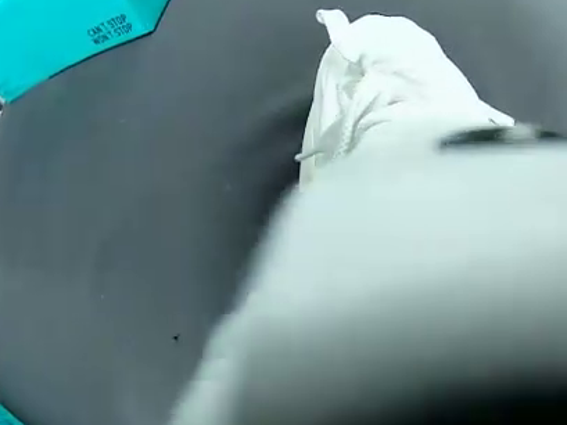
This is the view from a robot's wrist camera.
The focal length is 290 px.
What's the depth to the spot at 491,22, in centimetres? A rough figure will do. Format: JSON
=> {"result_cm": 18}
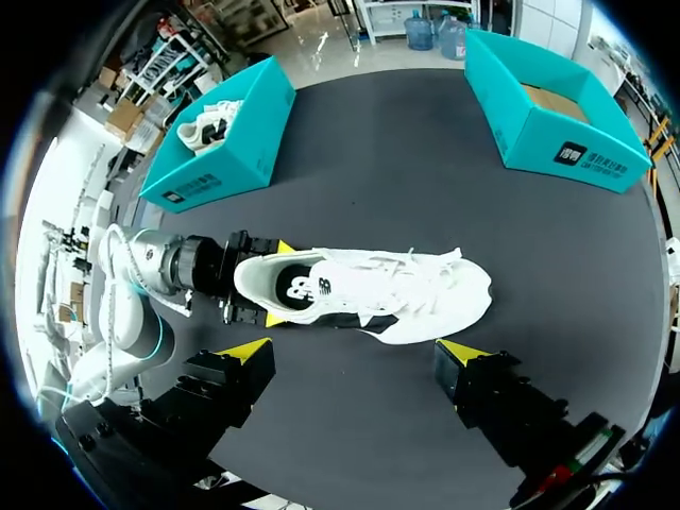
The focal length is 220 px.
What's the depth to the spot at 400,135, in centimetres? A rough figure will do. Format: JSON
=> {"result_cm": 34}
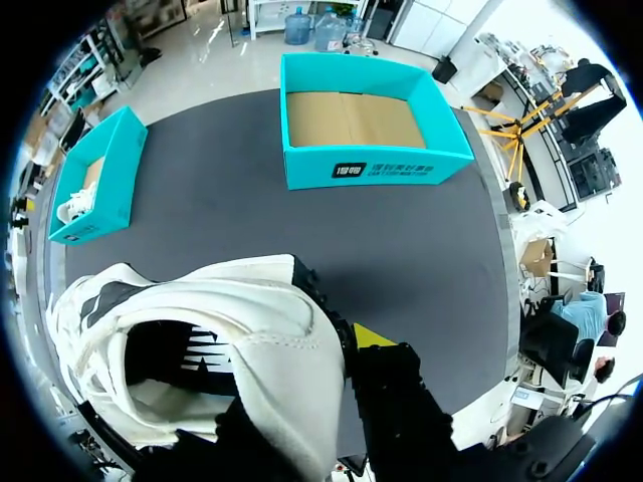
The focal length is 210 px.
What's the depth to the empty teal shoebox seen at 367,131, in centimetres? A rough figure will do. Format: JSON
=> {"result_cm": 45}
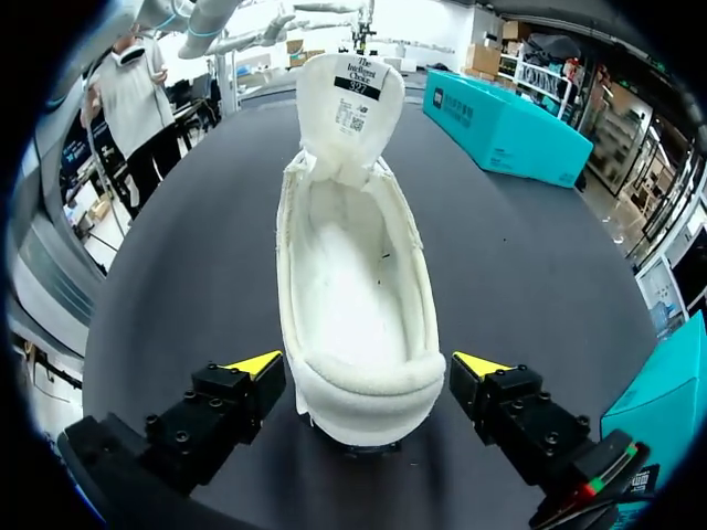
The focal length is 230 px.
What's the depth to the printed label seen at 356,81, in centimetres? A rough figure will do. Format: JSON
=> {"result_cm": 11}
